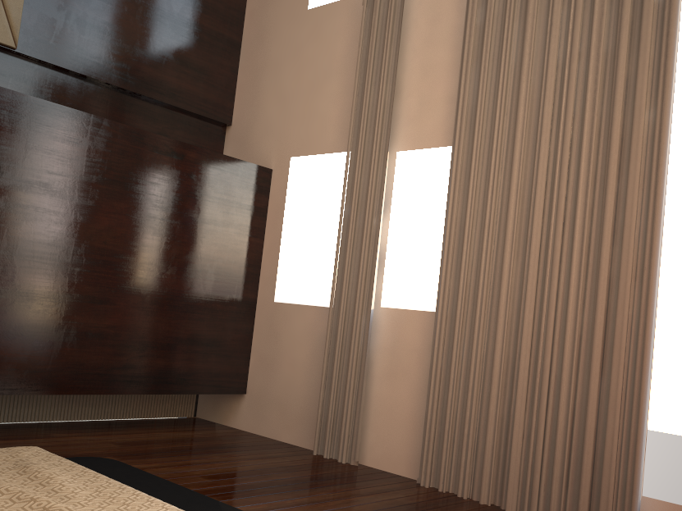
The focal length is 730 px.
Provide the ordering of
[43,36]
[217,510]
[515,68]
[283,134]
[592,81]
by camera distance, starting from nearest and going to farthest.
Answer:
[217,510], [592,81], [515,68], [43,36], [283,134]

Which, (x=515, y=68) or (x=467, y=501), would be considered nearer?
(x=467, y=501)

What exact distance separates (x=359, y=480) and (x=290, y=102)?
2.98 metres

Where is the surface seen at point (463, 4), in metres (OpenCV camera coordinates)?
(0.79, -1.63, 4.76)

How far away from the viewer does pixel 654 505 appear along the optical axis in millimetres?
3543

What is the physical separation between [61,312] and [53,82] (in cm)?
171

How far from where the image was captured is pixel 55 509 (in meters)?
1.79

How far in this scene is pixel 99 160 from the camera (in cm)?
470

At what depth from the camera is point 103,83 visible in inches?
213

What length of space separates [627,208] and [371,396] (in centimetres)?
204

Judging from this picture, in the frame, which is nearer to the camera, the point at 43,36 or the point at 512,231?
the point at 512,231

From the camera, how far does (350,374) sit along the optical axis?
484cm

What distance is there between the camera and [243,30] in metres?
6.31

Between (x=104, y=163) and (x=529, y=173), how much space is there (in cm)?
268

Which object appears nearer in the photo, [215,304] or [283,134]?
[215,304]

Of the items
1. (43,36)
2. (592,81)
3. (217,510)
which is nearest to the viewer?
(217,510)

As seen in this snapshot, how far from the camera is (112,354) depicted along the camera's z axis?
15.7ft

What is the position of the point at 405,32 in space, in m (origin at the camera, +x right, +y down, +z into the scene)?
(0.44, -1.54, 5.07)

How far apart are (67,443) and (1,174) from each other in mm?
1666

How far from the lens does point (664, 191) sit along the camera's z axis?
3.64 metres

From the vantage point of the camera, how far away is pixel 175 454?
175 inches

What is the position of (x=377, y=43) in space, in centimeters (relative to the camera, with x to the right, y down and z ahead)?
(25, -149, 515)

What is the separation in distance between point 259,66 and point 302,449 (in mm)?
3132
